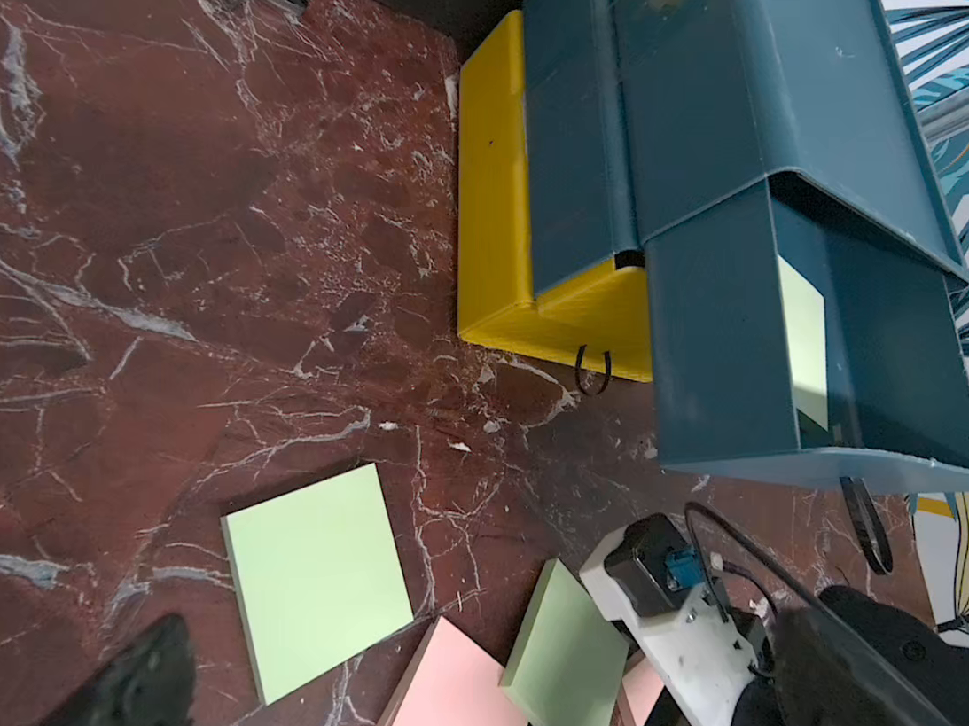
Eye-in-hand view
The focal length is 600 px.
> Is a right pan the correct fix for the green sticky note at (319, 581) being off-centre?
no
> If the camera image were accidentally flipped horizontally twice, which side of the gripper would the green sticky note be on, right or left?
left
